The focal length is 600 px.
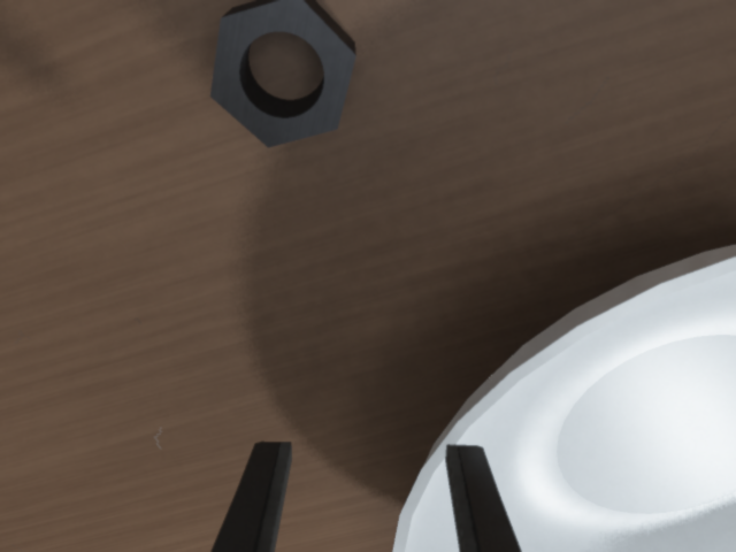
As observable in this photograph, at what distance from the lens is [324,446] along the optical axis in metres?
0.189

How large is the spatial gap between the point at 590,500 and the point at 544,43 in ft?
0.491

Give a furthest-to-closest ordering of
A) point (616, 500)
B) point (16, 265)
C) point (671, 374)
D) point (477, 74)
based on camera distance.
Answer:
1. point (616, 500)
2. point (671, 374)
3. point (16, 265)
4. point (477, 74)

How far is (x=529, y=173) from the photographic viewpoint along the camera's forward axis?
5.61 inches

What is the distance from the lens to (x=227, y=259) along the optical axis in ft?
0.499

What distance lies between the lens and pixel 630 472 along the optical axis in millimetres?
194

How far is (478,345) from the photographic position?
169 millimetres

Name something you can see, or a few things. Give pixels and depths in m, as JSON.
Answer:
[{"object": "nut", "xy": [262, 105], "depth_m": 0.122}, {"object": "bowl", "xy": [607, 424], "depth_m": 0.182}]

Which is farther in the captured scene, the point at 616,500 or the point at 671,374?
the point at 616,500

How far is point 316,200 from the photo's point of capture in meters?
0.144

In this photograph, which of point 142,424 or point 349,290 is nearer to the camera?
point 349,290

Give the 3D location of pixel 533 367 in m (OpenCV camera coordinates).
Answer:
(0.033, 0.018, 0.118)

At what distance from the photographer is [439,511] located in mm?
169

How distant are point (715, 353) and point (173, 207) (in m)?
0.152

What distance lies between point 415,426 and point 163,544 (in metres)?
0.103

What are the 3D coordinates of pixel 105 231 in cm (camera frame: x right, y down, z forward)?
(-6.4, -1.1, 14.7)

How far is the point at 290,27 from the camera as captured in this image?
111 mm

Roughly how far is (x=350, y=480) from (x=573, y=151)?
0.125 m
